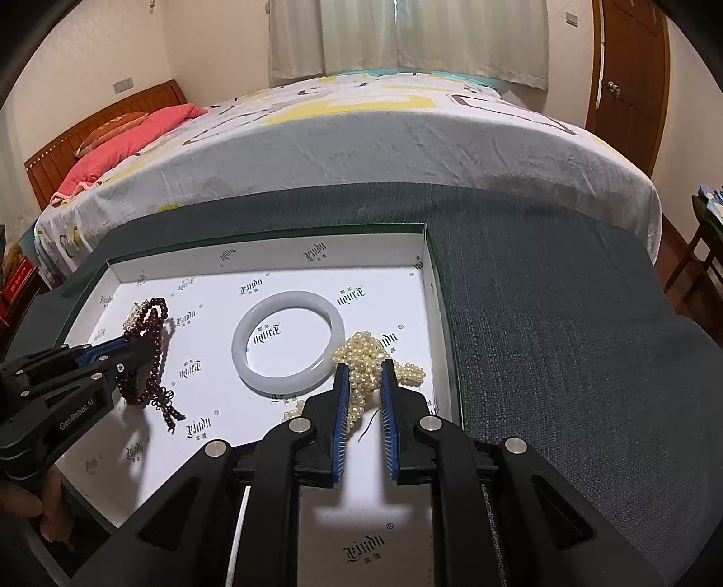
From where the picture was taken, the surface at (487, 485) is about 0.060 m away.
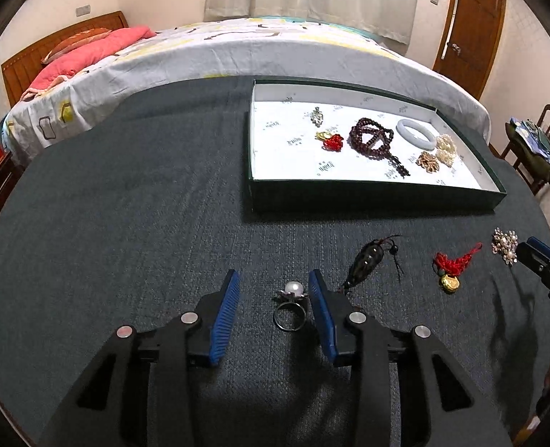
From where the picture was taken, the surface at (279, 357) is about 0.113 m away.
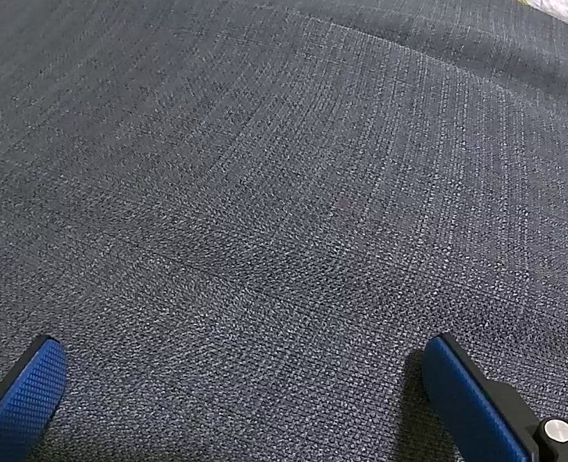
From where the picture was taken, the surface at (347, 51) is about 0.201 m away.
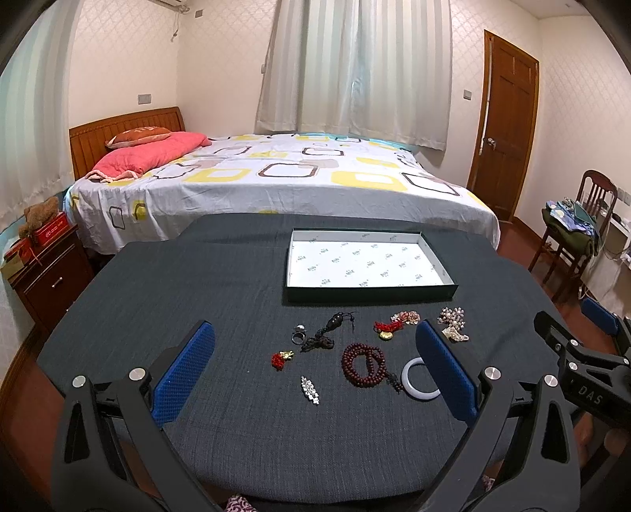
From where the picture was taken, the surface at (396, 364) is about 0.315 m away.
